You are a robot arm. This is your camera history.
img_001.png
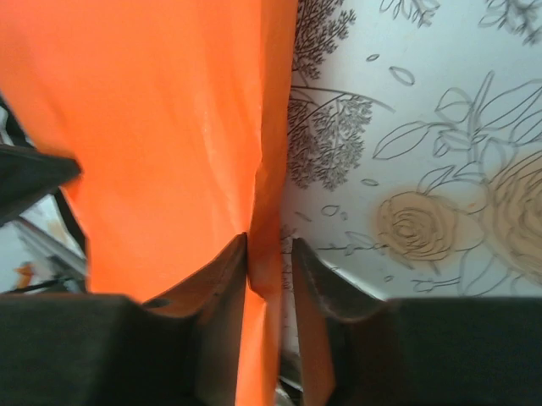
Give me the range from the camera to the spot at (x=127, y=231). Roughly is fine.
23 centimetres

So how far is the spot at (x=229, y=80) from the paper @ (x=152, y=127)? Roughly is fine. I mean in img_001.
6 centimetres

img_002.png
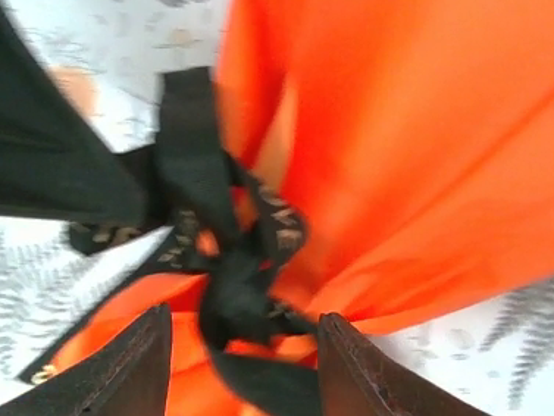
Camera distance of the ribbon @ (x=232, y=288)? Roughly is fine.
22 centimetres

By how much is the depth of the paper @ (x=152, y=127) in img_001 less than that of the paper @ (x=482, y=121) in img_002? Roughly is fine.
6 centimetres

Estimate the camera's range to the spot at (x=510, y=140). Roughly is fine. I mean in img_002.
23 centimetres

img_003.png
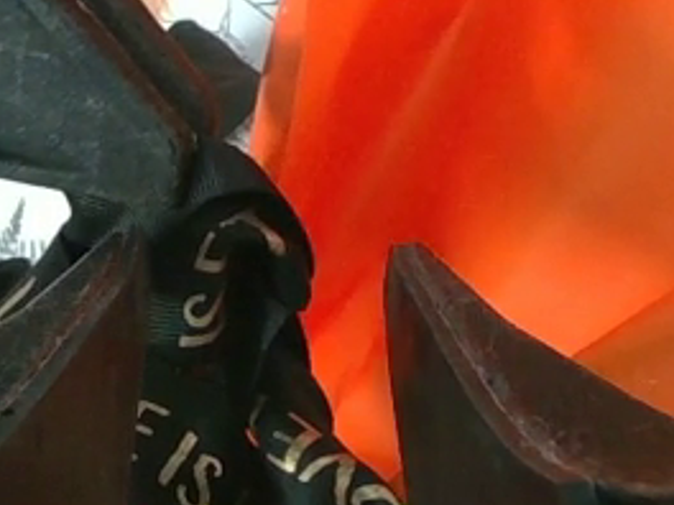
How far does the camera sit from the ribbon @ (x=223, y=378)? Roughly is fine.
16 centimetres

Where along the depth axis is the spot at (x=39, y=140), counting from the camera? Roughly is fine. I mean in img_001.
23 centimetres

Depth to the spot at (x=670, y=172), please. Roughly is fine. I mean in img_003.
17 centimetres

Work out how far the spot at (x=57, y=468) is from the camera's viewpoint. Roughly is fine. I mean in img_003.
9 centimetres

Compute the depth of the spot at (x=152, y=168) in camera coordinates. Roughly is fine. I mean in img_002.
22 centimetres

